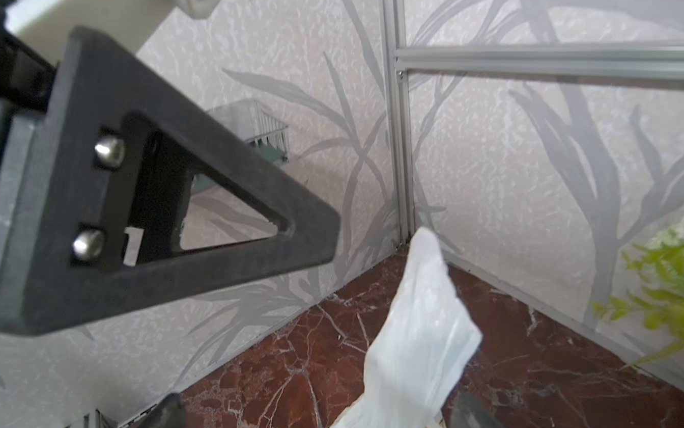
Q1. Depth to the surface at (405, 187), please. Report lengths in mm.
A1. It's roughly 806 millimeters from the lens.

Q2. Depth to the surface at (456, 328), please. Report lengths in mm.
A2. It's roughly 146 millimeters from the lens.

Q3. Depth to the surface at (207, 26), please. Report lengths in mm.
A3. It's roughly 486 millimeters from the lens.

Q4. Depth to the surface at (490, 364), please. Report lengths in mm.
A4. It's roughly 552 millimeters from the lens.

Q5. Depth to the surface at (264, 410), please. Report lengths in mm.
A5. It's roughly 532 millimeters from the lens.

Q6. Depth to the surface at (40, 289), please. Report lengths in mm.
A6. It's roughly 66 millimeters from the lens.

